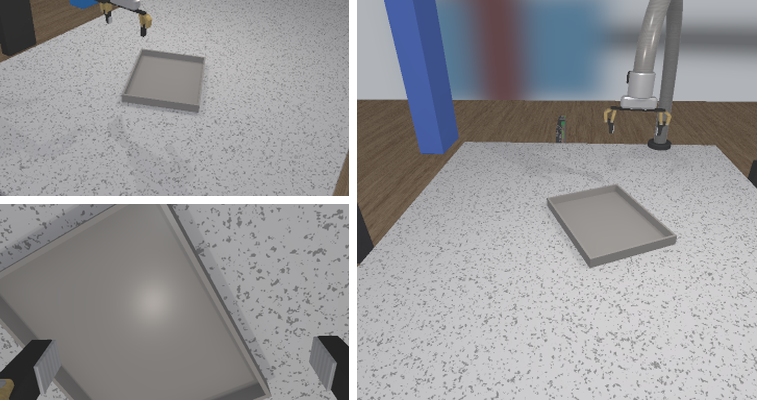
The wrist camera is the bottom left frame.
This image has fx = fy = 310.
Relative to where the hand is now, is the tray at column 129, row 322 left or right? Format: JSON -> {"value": "left"}
